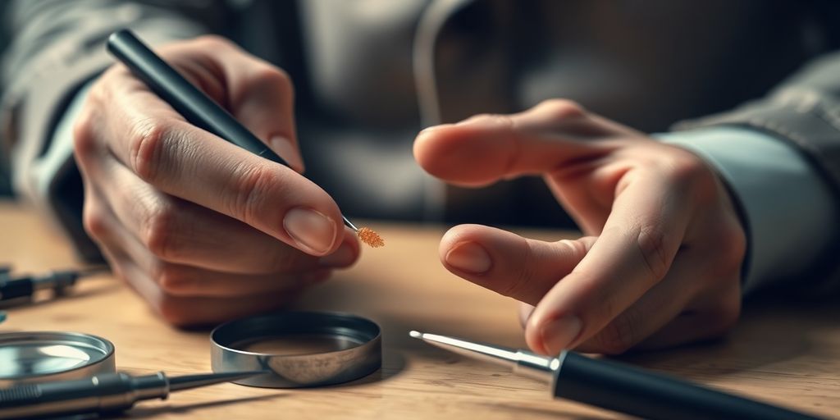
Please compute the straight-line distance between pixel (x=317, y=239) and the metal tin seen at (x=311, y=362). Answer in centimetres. The distance from pixel (x=317, y=239) to the metal tin seen at (x=311, y=362) is 3.6cm.
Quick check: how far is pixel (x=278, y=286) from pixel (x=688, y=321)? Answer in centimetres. Between pixel (x=278, y=286) and pixel (x=688, y=321), the distance is 14.1cm.
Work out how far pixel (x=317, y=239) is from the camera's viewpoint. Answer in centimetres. Pixel (x=317, y=239) is at a depth of 37.5cm.
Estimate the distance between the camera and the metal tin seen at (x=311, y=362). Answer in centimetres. The metal tin seen at (x=311, y=362) has a depth from the camera of 36.4cm.
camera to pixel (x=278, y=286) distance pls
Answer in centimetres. The camera sees pixel (x=278, y=286) at a depth of 44.8cm.
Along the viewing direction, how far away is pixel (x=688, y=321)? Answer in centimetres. The camera sees pixel (x=688, y=321) at a depth of 41.4cm.
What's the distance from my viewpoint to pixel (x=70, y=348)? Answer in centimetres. Relative to the camera, pixel (x=70, y=348) sits at a depth of 38.4cm.
